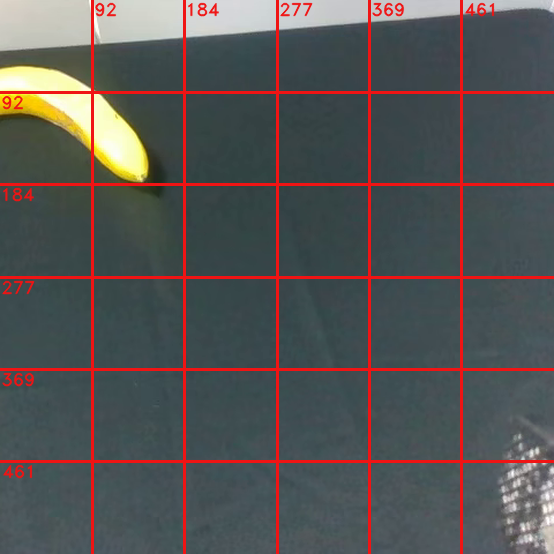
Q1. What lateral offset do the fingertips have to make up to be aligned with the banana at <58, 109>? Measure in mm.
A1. 104 mm to the left

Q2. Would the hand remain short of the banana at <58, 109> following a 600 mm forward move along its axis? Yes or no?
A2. no

